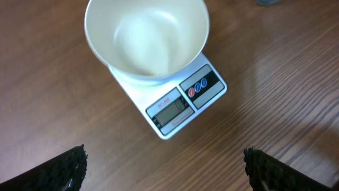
| depth to the white scale @ (142, 94) | 0.292 m |
| approach-axis distance from the jaw tips to the grey display @ (170, 112) | 0.180 m |
| the plain white bowl @ (148, 37) offset from the fingertips along pointing direction | 0.240 m |
| wrist image vertical delta from the gripper axis to the plain white bowl @ (148, 37) | up: 0.032 m |
| lateral correction for the white scale @ (142, 94) | left |
